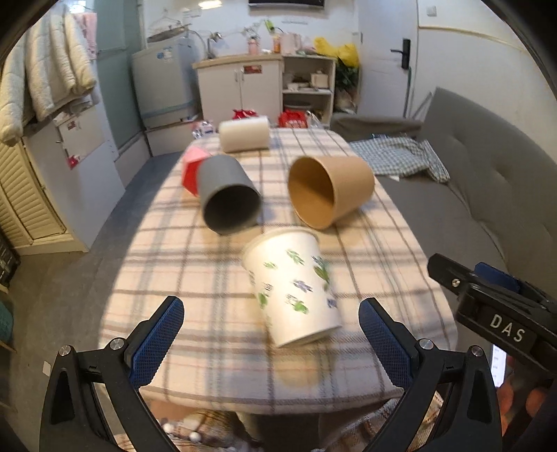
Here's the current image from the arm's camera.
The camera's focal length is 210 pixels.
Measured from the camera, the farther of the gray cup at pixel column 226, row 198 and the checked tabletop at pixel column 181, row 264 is the gray cup.
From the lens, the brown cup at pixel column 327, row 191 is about 11.9 in away.
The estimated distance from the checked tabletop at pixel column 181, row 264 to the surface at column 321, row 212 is 7.5 in.
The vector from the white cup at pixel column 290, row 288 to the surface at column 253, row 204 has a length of 5.8 in.
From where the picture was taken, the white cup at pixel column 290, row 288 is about 5.6 in away.
